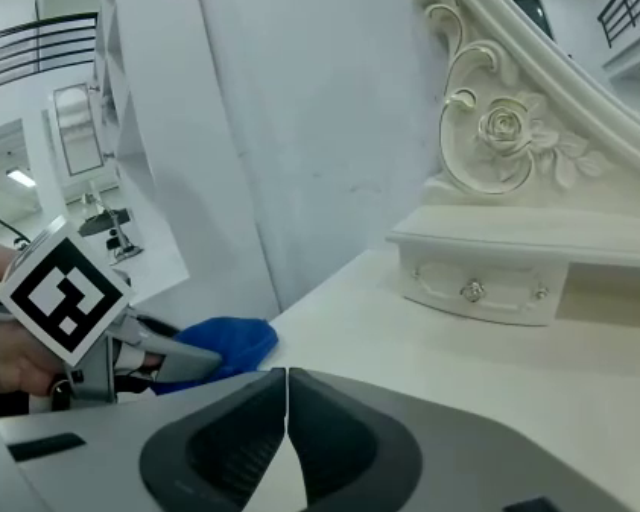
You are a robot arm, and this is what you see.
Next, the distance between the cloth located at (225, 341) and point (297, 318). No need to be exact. 4 in
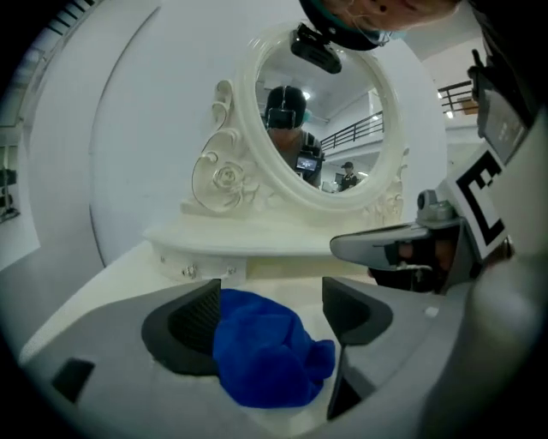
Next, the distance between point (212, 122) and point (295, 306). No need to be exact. 16 in
